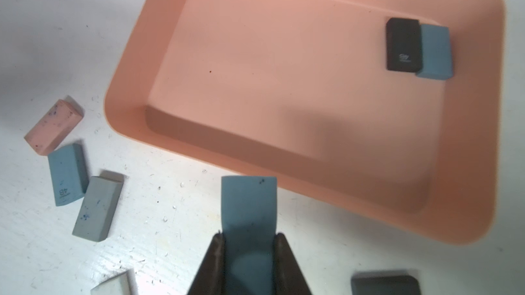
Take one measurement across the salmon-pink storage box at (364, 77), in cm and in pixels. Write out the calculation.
True size ~ 27.4 cm
Edge pixels: (144, 4), (499, 122)
Size in pixels = sqrt((499 - 144)**2 + (122 - 4)**2) = 374 px
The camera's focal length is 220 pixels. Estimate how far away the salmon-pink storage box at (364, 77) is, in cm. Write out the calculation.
Distance = focal length * true size / size in pixels = 220 * 27.4 / 374 = 16.1 cm
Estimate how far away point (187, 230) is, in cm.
17.9
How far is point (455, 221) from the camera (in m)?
0.15
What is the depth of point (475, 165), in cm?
15.2
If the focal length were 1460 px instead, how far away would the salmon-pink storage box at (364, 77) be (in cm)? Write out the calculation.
Distance = focal length * true size / size in pixels = 1460 * 27.4 / 374 = 107.0 cm
